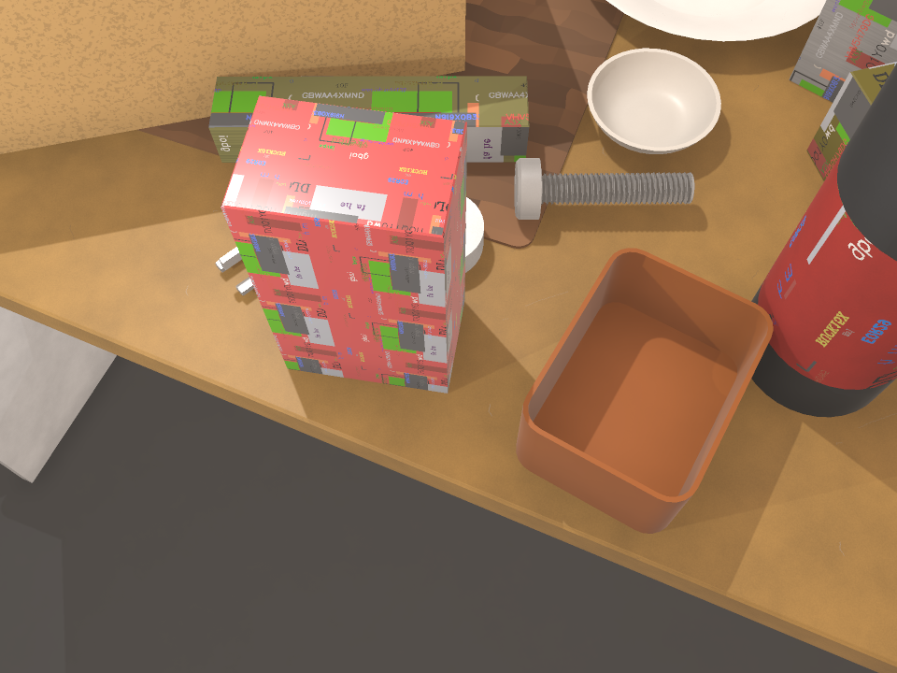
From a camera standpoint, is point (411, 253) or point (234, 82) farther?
point (234, 82)

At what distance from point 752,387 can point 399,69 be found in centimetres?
31.3

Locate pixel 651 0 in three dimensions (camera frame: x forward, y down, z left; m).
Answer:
(0.643, -0.244, -0.148)

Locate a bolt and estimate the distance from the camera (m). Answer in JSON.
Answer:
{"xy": [594, 188], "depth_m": 0.543}

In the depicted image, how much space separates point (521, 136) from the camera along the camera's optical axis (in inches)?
22.06

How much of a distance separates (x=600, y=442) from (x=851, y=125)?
0.814ft

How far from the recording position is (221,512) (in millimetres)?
1419

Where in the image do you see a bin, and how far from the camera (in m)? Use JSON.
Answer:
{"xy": [641, 389], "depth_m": 0.510}

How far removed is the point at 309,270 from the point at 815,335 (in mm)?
252

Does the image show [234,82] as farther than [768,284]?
Yes

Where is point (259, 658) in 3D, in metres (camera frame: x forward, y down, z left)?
(1.319, 0.480, 0.282)

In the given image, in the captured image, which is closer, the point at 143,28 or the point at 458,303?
the point at 458,303

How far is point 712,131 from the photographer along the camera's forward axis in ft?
1.962

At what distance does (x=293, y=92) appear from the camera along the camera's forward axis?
0.565 meters

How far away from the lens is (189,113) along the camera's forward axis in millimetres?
598

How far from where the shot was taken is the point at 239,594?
1361mm

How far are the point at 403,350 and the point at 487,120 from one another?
172 mm

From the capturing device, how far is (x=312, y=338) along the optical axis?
0.477 m

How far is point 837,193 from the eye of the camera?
1.271ft
